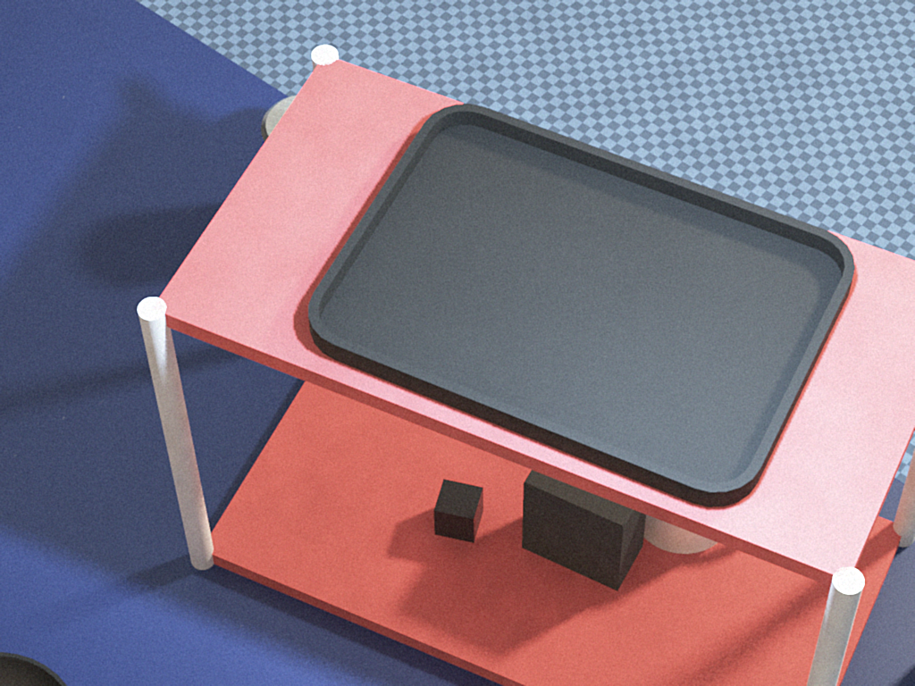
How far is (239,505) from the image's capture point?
165.5 cm

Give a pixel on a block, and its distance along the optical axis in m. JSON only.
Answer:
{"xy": [458, 510], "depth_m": 1.611}

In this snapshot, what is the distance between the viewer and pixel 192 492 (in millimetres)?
1556

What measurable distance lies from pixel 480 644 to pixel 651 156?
151.7 cm

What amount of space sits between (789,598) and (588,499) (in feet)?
0.562

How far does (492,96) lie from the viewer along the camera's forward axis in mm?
3078

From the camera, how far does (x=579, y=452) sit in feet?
4.346

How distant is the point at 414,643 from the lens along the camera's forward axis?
5.237ft

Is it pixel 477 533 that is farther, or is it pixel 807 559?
pixel 477 533

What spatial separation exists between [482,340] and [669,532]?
0.987ft

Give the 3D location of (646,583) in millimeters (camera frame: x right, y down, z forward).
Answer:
(134, 170, 1614)

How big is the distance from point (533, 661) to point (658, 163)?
4.970ft

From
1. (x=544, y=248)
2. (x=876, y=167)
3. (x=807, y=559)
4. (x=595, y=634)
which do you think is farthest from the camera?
(x=876, y=167)

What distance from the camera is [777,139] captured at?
3.028m

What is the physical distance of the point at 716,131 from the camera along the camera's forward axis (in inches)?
119.58

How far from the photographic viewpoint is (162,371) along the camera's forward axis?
4.710 ft

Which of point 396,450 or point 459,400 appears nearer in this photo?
point 459,400

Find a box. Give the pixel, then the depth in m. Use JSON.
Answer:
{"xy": [580, 530], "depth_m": 1.570}

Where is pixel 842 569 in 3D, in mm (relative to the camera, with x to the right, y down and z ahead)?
(217, 128, 1285)
